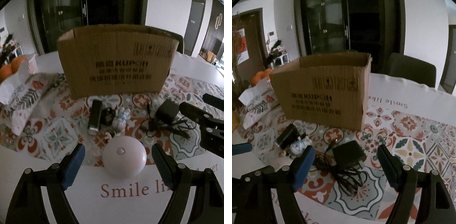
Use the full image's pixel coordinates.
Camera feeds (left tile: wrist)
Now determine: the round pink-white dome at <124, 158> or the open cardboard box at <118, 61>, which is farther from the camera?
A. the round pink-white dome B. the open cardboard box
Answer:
B
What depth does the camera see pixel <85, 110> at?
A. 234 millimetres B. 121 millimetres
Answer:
A
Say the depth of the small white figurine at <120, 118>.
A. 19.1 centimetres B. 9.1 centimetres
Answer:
A
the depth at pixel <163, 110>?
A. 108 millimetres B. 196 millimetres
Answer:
B
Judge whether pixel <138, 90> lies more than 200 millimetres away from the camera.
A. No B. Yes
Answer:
B
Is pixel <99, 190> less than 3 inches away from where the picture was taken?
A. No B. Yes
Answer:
A
